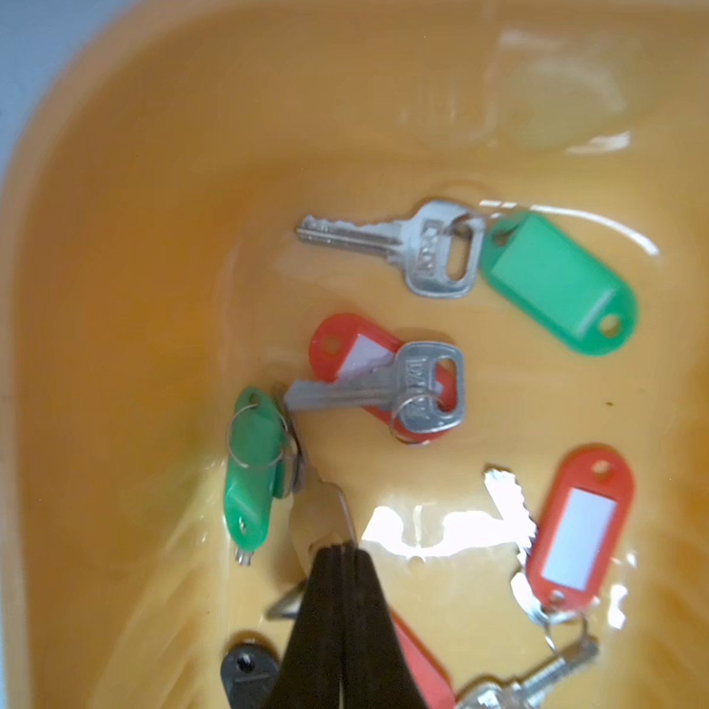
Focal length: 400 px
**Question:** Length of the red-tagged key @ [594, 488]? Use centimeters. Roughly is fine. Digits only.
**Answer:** 5

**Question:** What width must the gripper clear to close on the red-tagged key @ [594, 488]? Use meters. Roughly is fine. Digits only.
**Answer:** 0.02

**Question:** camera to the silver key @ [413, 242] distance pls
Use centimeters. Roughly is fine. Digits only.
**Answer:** 11

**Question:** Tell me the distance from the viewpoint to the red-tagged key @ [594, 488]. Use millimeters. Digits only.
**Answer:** 120

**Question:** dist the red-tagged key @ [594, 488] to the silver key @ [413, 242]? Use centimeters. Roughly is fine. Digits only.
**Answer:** 9

